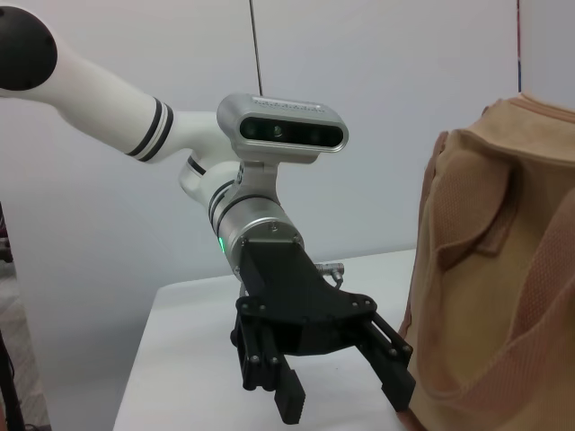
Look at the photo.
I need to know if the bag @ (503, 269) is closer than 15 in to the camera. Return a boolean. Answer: true
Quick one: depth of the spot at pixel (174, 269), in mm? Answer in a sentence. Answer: Looking through the camera, the spot at pixel (174, 269) is about 831 mm away.
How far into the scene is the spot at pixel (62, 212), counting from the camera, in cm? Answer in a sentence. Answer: The estimated depth of the spot at pixel (62, 212) from the camera is 79.1 cm.
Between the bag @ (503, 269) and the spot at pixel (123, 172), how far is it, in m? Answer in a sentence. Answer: Measured point to point, the spot at pixel (123, 172) and the bag @ (503, 269) are 0.626 m apart.
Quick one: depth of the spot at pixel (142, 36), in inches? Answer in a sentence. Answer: The spot at pixel (142, 36) appears at a camera distance of 30.0 in.
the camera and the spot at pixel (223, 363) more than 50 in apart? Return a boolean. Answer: false
